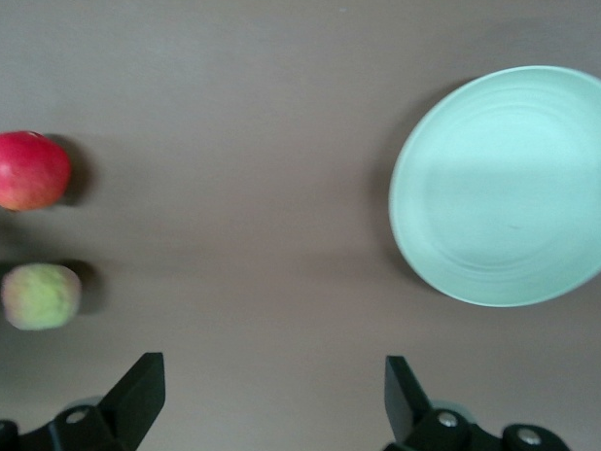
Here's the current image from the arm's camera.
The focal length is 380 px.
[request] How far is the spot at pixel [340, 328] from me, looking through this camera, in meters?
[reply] Approx. 0.429 m
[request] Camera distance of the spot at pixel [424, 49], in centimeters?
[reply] Approx. 34.1 cm
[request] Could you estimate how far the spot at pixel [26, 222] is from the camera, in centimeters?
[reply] Approx. 43.2 cm
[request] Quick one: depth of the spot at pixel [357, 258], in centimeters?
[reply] Approx. 40.3 cm
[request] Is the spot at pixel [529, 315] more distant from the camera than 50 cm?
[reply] No
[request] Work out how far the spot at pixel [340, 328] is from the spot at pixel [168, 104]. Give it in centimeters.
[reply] Approx. 30.3 cm
